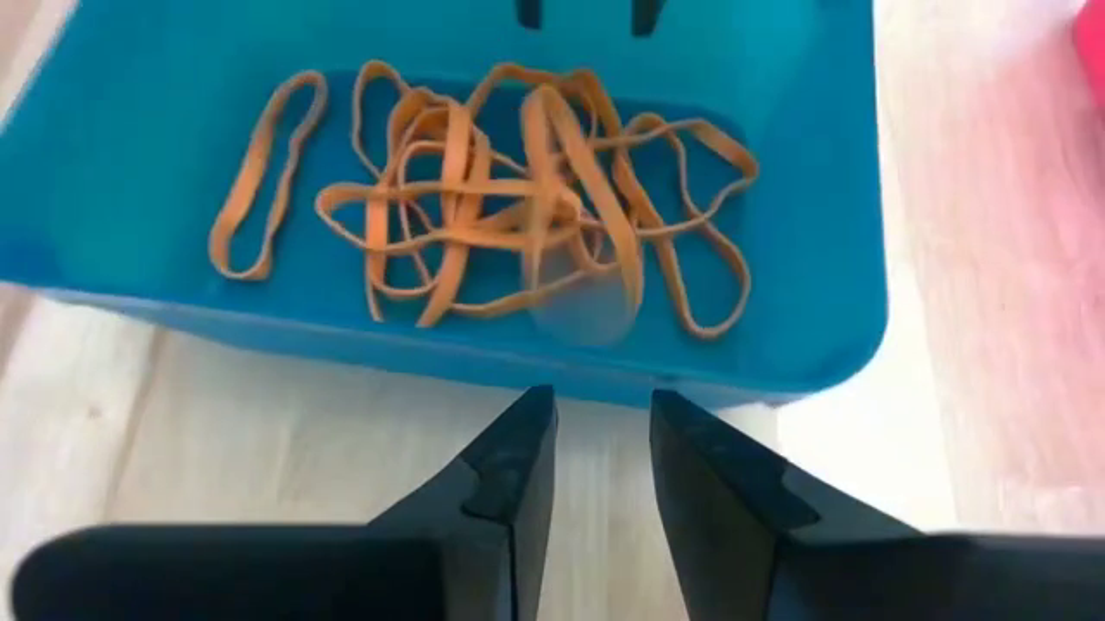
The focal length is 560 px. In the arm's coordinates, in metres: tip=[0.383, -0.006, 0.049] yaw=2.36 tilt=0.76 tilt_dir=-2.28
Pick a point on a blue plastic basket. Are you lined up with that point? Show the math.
Blue plastic basket: pixel (125, 138)
Going straight down, the gripper lands at: (604, 451)
Offset right in the picture ≈ -0.126 m
Offset up in the picture ≈ 0.074 m
Picture right, in the arm's axes = (cos(yaw), sin(yaw)) = (cos(2.36), sin(2.36)) = (-0.710, 0.704)
Picture up, in the arm's axes = (-sin(yaw), cos(yaw)) = (-0.704, -0.710)
Move = offset right × picture right + offset up × picture up = -0.126 × (-0.710, 0.704) + 0.074 × (-0.704, -0.710) = (0.037, -0.141) m
New position = tip + move = (0.383, -0.006) + (0.037, -0.141) = (0.420, -0.147) m
Length of the move = √(0.037² + (-0.141)²) = 0.146 m
Lined up (within 0.02 m)? 0.146 ≥ 0.02, so no
